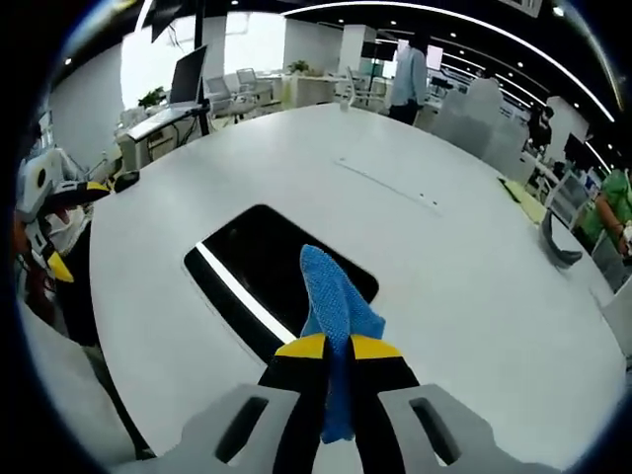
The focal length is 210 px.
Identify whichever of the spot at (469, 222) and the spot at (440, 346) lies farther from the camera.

spot at (469, 222)

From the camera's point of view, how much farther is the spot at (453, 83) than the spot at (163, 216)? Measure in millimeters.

3070

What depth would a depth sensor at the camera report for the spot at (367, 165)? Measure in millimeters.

468

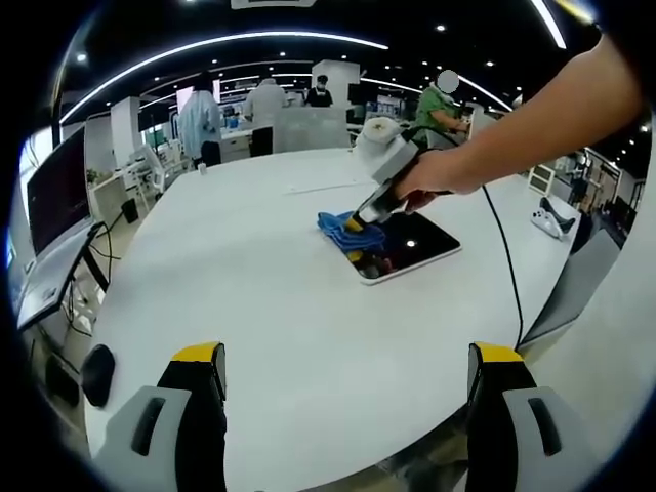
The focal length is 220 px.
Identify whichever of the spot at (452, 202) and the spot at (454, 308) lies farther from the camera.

spot at (452, 202)

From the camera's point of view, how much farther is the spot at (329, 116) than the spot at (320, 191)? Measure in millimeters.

553

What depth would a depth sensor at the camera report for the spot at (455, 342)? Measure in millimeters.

228

